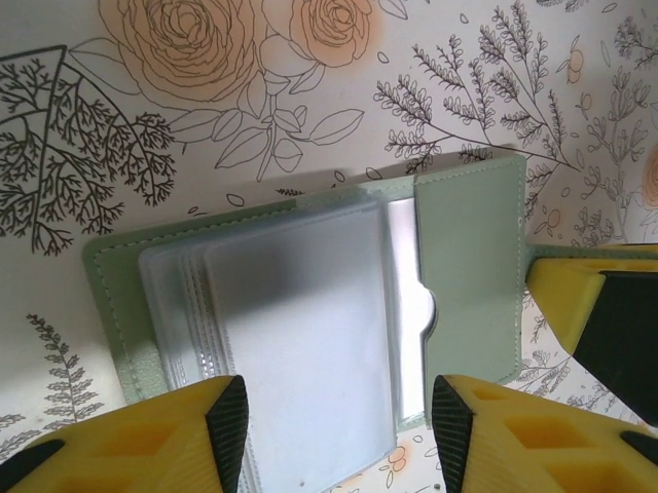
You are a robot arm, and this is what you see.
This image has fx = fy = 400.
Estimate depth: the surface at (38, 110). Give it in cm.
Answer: Close to 8.9 cm.
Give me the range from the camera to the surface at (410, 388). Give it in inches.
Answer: Approximately 6.2 in.
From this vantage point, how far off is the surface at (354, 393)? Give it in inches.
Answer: That's 5.5 in.
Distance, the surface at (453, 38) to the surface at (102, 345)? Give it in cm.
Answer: About 14.8 cm apart.
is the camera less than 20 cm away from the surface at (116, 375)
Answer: Yes
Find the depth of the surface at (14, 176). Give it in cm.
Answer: Roughly 9.0 cm.
